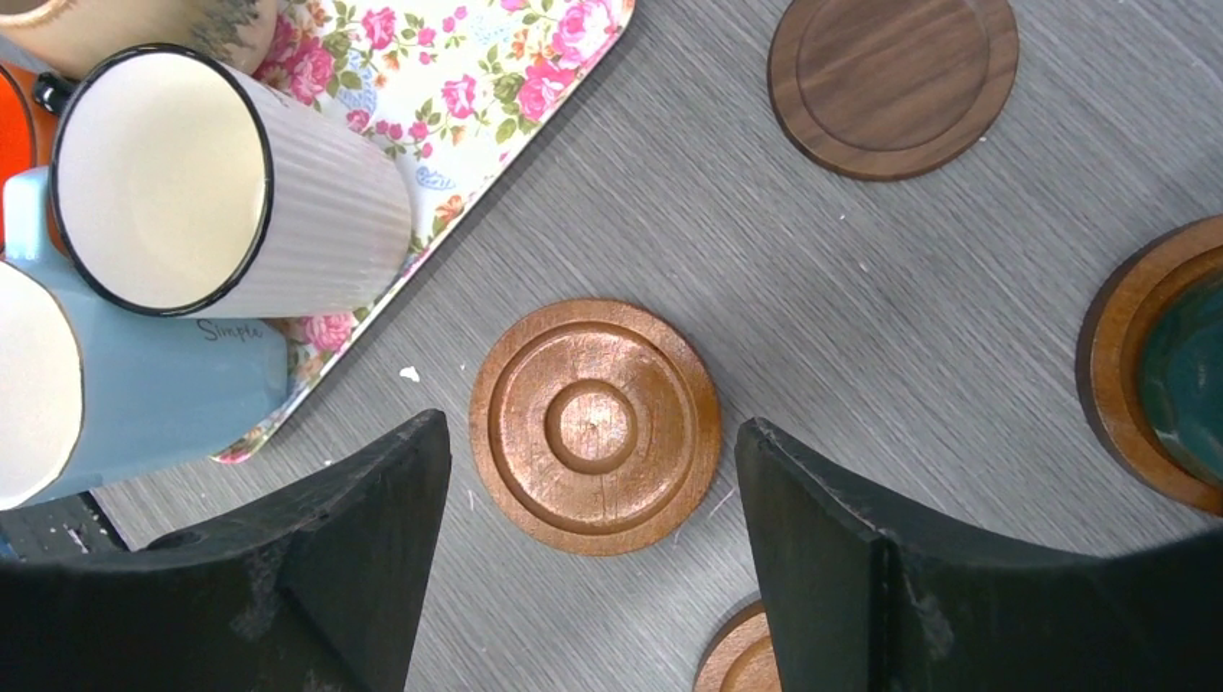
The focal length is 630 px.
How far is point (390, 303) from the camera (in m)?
0.293
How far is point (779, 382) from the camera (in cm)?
25.5
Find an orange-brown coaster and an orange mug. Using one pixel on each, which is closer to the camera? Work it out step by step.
Orange-brown coaster: pixel (596, 418), depth ≈ 26.7 cm
Orange mug: pixel (28, 130), depth ≈ 22.5 cm
Compare the depths: 22.5 < 26.7
Closer to the camera: orange mug
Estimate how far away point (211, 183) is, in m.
0.208
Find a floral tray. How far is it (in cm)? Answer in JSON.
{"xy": [443, 75], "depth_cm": 27.9}
